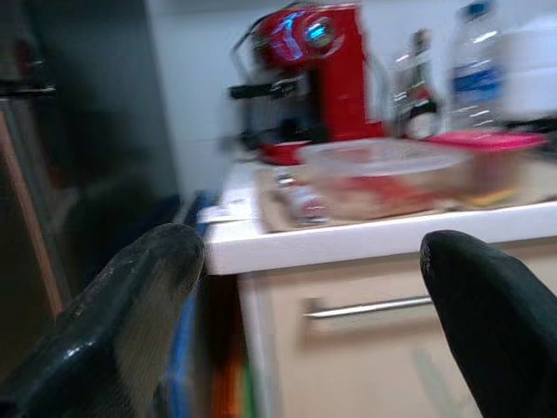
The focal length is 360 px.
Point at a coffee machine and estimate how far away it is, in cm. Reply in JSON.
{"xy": [308, 45], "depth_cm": 64.5}
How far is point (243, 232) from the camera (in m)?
0.365
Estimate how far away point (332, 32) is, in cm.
63.8
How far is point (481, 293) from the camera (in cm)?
7.3
